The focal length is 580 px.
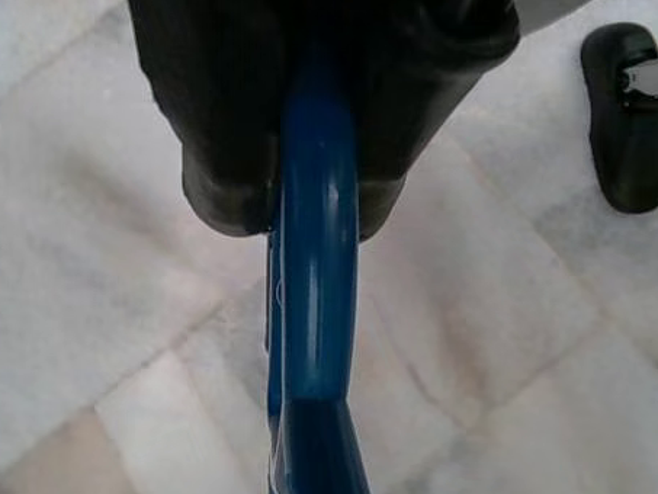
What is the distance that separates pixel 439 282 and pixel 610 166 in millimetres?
222

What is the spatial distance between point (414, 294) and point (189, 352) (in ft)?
0.893

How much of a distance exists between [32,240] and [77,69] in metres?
0.210

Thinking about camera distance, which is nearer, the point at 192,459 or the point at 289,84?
the point at 289,84

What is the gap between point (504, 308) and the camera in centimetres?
69.7

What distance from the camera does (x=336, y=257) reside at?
0.219 feet

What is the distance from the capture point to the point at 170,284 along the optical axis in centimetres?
66.9

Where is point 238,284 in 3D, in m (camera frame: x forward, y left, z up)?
(0.670, 0.106, -0.043)

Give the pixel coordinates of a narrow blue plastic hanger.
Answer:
[314, 282]

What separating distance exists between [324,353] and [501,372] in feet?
2.210

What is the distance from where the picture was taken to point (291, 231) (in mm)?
65

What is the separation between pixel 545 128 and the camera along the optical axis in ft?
2.272

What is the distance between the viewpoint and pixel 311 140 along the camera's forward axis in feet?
0.209

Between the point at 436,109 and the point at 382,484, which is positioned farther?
the point at 382,484

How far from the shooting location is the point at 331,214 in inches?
2.55

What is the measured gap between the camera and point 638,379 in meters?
0.711

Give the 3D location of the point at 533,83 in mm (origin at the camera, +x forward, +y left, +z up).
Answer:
(687, -233, 187)

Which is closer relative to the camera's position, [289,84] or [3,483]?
[289,84]
